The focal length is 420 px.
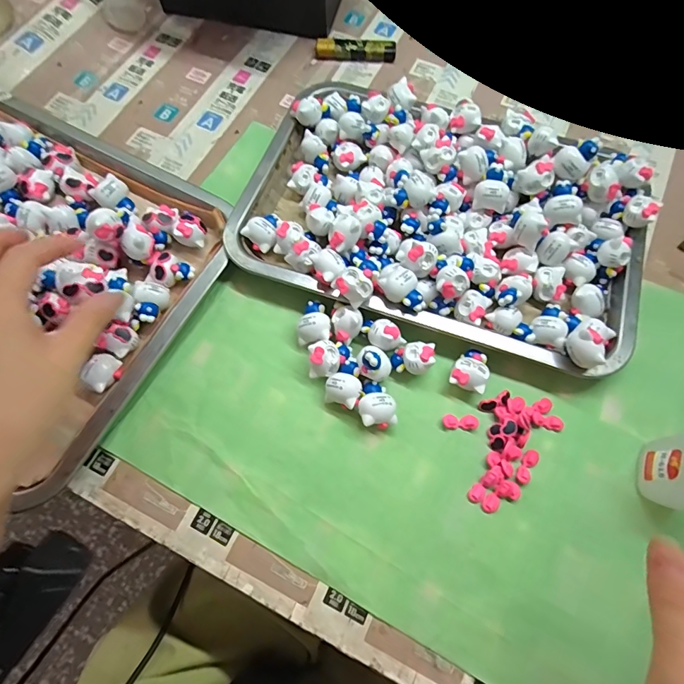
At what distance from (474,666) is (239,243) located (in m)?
0.316

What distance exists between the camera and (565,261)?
1.035 feet

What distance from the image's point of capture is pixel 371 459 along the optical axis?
0.915 feet

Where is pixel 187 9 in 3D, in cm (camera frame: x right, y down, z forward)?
(-16.4, -35.1, 44.6)

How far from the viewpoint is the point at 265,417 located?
0.293 m

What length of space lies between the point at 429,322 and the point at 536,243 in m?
0.104

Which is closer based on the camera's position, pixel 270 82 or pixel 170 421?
pixel 170 421

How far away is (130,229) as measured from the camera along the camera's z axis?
1.018 feet

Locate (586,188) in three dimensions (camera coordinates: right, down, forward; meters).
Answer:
(0.188, -0.118, 0.319)

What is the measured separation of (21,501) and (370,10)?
54.6 cm

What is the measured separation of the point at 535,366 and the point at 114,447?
0.304m

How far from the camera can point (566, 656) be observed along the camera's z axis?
0.792ft

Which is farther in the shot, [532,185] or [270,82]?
[270,82]

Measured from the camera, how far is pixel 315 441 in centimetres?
28.3

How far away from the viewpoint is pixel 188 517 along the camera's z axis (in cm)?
27.1

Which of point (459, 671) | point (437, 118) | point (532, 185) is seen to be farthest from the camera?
point (437, 118)

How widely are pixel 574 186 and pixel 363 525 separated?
0.291 meters

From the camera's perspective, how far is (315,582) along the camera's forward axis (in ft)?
0.837

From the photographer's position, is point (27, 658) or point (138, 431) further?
point (27, 658)

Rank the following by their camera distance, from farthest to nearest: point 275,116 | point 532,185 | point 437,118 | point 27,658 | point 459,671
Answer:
point 27,658 > point 275,116 > point 437,118 > point 532,185 > point 459,671

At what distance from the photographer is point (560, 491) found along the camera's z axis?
0.899 feet

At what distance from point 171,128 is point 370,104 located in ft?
0.622

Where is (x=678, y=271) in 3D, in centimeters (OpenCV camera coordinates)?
(27.3, -5.7, 33.6)
